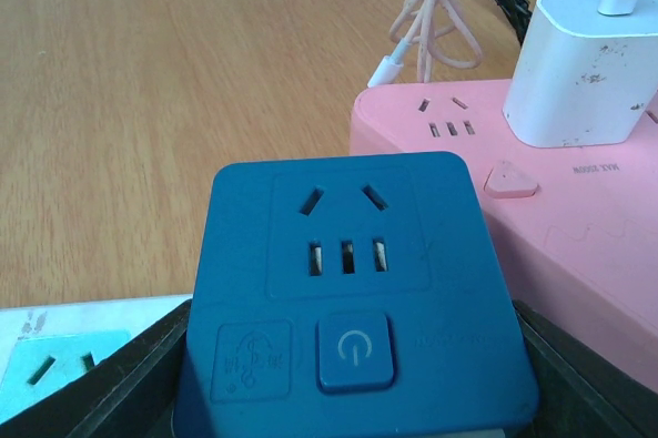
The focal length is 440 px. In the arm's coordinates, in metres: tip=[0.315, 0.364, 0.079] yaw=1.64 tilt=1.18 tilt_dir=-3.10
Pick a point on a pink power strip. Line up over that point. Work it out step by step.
Pink power strip: pixel (600, 228)
Spot straight below the gripper: (354, 325)
Offset right in the picture ≈ 0.071 m
Offset up in the picture ≈ 0.033 m
Picture right, in the arm's axes = (cos(yaw), sin(yaw)) = (cos(1.64), sin(1.64)) = (-0.069, 0.998)
Picture up, in the arm's axes = (-sin(yaw), cos(yaw)) = (-0.998, -0.069)
Move = offset right * picture right + offset up * picture up = 0.071 * (-0.069, 0.998) + 0.033 * (-0.998, -0.069) = (-0.038, 0.069) m
Goal = tip + move = (0.315, 0.364) + (-0.038, 0.069) = (0.277, 0.433) m
Distance to move = sqrt((-0.038)^2 + 0.069^2) = 0.079 m
Lined up to begin with (within 0.02 m)? 0.079 >= 0.02, so no
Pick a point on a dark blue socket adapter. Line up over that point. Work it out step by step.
Dark blue socket adapter: pixel (353, 315)
Spot straight below the gripper: (354, 325)
Offset right in the picture ≈ -0.001 m
Offset up in the picture ≈ -0.006 m (measured in the arm's xy plane; from this camera angle, the point appears above the landing spot)
Picture right, in the arm's axes = (cos(yaw), sin(yaw)) = (cos(1.64), sin(1.64)) = (-0.069, 0.998)
Picture up, in the arm's axes = (-sin(yaw), cos(yaw)) = (-0.998, -0.069)
Move = offset right * picture right + offset up * picture up = -0.001 * (-0.069, 0.998) + (-0.006) * (-0.998, -0.069) = (0.006, -0.001) m
Goal = tip + move = (0.315, 0.364) + (0.006, -0.001) = (0.321, 0.363) m
Distance to move = sqrt(0.006^2 + (-0.001)^2) = 0.006 m
Lined up to begin with (within 0.02 m)? 0.006 < 0.02, so yes
